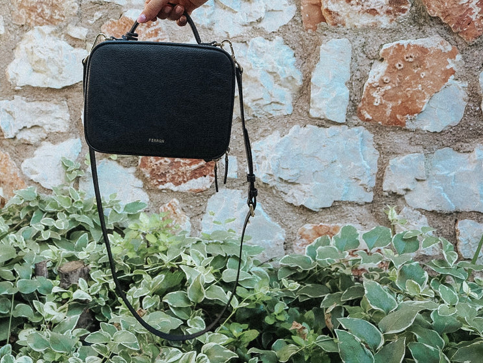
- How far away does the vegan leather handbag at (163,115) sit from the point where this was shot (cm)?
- Close to 92.4cm.
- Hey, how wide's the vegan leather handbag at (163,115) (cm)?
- Somewhere near 23.1cm.
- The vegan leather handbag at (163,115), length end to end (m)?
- Best guess, 0.460m.
